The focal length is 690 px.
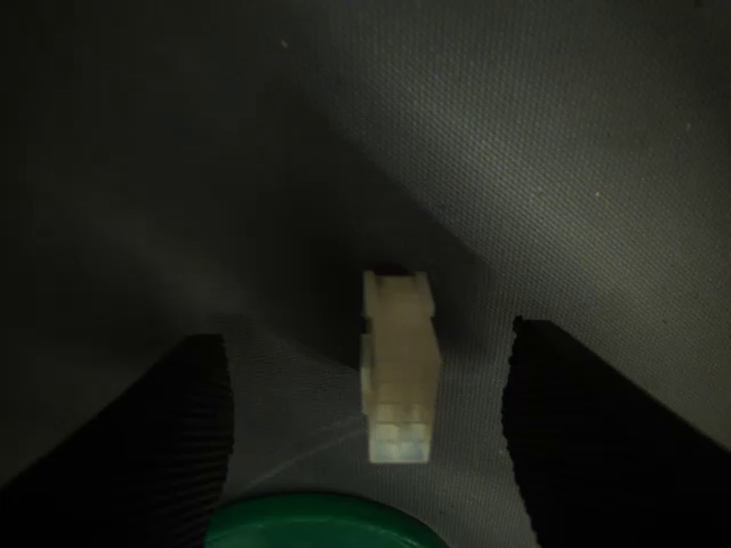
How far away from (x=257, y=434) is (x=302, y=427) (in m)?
0.01

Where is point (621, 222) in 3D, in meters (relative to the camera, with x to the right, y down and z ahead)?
(0.047, -0.010, 0.129)

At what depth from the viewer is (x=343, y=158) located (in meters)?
0.12

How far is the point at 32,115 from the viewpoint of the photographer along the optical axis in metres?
0.12

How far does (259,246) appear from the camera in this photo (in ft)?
0.42

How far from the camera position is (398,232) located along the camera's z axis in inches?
5.07

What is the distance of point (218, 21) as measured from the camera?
11.1 centimetres

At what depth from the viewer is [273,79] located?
0.12m

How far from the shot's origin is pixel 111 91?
0.381 feet

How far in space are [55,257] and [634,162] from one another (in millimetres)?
107

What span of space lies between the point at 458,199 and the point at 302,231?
0.096 feet

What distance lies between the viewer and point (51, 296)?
0.13m

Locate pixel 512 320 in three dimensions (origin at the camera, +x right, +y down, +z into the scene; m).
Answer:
(0.029, 0.009, 0.139)

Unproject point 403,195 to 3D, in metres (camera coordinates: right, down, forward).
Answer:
(0.007, -0.014, 0.125)

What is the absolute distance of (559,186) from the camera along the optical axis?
0.13 metres

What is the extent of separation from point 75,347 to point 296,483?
0.185 ft

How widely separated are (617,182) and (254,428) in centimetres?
8.9

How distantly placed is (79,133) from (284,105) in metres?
0.04
